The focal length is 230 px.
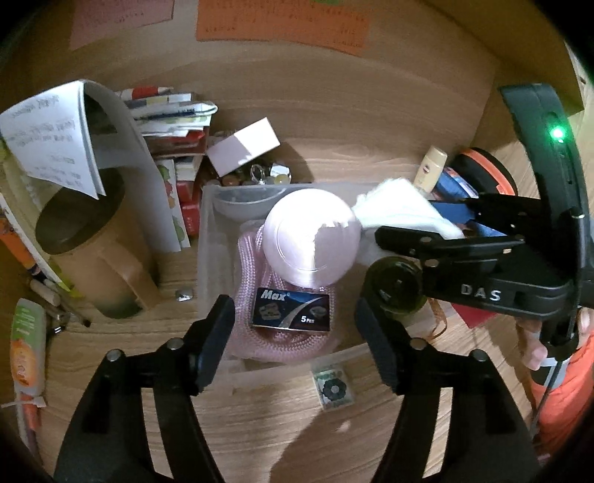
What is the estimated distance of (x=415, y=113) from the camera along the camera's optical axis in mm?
296

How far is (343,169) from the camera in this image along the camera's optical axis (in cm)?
34.9

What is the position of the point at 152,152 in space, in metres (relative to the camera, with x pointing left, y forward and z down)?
(0.117, 0.149, -0.072)

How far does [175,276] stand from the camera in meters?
0.21

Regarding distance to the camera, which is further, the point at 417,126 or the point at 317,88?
the point at 417,126

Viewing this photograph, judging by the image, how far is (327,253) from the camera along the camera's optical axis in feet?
0.43

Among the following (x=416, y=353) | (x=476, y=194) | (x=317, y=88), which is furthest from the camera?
(x=476, y=194)

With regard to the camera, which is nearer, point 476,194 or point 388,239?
point 388,239

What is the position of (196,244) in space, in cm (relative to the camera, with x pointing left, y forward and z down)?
(11.3, 24.1, 0.4)

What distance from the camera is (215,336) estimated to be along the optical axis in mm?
85

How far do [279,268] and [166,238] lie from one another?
151 mm

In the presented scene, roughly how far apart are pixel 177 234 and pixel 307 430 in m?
0.22

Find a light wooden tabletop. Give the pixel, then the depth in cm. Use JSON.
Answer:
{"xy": [371, 427], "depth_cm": 13.3}

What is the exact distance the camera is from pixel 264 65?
20.7 centimetres

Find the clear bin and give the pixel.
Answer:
(208, 237)

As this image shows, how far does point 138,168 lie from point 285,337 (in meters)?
0.17

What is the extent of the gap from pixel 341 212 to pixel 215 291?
0.300 ft

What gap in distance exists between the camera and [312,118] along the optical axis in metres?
0.28

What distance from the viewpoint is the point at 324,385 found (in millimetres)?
155
